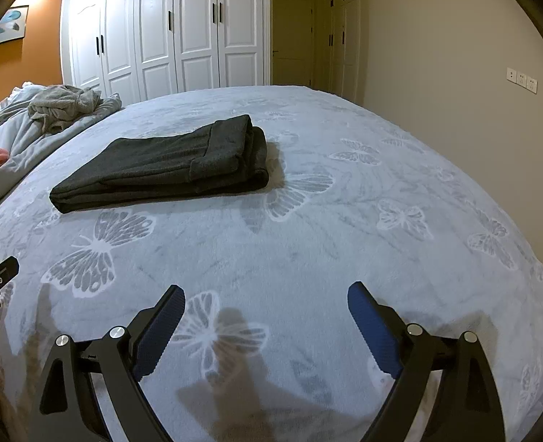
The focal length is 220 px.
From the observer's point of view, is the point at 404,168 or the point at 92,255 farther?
the point at 404,168

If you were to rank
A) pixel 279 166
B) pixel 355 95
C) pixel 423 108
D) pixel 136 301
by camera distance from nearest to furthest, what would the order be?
pixel 136 301 < pixel 279 166 < pixel 423 108 < pixel 355 95

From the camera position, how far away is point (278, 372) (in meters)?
0.101

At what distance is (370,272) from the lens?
151 mm

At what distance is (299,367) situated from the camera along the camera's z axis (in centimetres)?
10.3

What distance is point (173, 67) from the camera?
1.529m

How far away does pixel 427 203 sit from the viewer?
23.4 centimetres

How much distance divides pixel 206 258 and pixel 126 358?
11.0cm

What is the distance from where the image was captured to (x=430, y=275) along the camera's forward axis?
0.482 ft

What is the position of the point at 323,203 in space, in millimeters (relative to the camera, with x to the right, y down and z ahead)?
(52, -18, 220)

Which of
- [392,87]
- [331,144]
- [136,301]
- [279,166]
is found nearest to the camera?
[136,301]

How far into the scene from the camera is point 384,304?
0.429ft

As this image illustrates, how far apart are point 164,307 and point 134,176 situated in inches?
7.07

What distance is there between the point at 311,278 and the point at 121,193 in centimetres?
22.1

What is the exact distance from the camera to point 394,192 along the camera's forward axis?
0.249m

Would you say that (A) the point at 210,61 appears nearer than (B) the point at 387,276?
No

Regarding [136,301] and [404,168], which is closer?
[136,301]

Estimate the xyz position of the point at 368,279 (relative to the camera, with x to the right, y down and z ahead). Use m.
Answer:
(0.071, 0.042, 0.147)

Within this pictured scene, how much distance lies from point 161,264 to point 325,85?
4070 millimetres

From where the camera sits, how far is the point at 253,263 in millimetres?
161

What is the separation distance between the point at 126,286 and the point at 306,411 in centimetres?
15.1

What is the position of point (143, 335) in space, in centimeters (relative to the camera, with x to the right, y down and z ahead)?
(-4.8, 4.4, 6.6)

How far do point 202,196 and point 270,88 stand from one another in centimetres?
106.6
